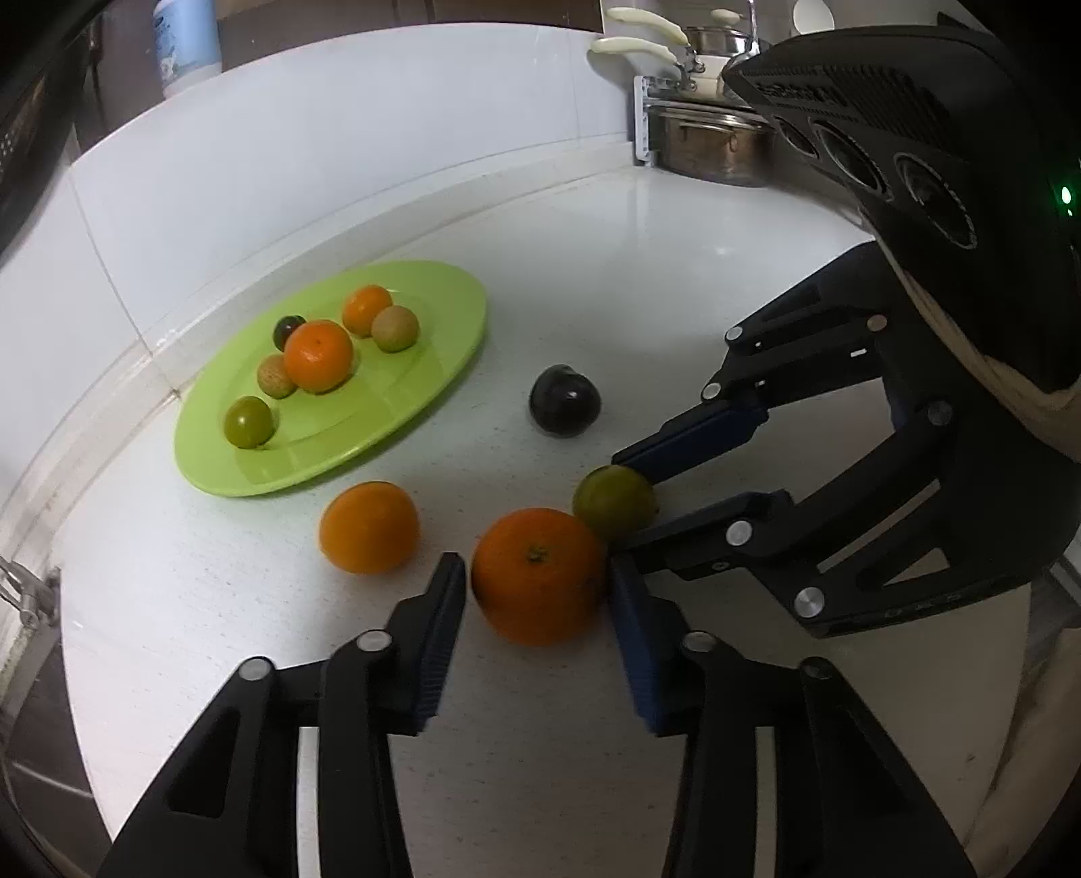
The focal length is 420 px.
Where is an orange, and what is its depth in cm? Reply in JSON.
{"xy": [538, 562], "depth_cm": 10.5}
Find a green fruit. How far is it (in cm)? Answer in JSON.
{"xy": [249, 419], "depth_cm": 17.6}
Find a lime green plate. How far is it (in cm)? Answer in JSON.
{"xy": [324, 431], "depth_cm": 18.3}
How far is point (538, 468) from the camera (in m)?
0.17
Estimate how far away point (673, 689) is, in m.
0.07
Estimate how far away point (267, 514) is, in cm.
16.4
